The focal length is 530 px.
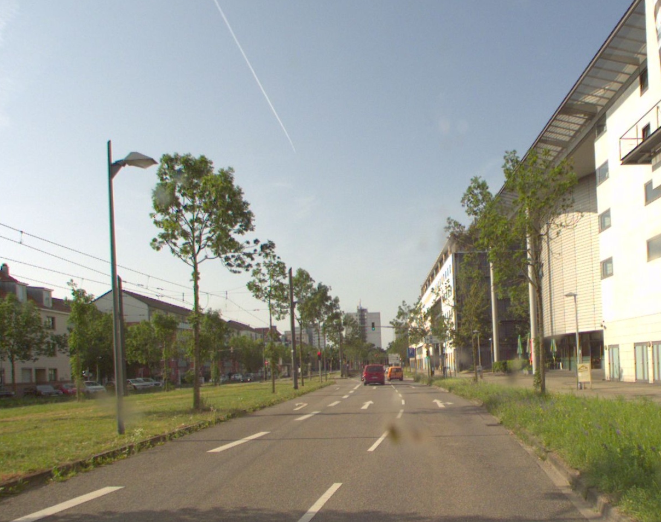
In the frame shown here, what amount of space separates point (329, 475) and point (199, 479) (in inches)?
70.2

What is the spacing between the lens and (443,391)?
28.0m

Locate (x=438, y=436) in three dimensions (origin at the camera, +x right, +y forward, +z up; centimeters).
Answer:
(222, 1022, -350)

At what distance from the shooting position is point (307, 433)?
11.7m

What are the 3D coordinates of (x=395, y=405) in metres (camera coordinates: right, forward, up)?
(2.44, 19.00, -5.22)

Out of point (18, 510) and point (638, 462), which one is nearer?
point (638, 462)

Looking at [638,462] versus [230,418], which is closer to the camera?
[638,462]

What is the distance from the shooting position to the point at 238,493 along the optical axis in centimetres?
617

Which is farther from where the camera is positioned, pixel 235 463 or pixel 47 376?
pixel 47 376

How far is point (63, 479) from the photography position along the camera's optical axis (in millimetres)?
7613

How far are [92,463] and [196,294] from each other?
1036 cm

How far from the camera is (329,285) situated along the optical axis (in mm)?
44449

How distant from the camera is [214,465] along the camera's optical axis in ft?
26.8

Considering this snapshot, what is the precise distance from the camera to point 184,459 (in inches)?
350

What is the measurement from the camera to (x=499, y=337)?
74.2 m

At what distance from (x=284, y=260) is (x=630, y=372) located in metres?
21.3

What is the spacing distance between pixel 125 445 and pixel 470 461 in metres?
6.56

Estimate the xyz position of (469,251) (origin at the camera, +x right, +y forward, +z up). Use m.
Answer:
(5.34, 20.07, 0.36)

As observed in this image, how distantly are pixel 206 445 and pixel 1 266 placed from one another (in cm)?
6581

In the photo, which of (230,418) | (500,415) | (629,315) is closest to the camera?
(500,415)

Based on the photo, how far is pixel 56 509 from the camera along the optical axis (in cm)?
590

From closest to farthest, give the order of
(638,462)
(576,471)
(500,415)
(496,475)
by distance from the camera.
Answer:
1. (638,462)
2. (576,471)
3. (496,475)
4. (500,415)

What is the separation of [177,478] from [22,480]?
1.96m
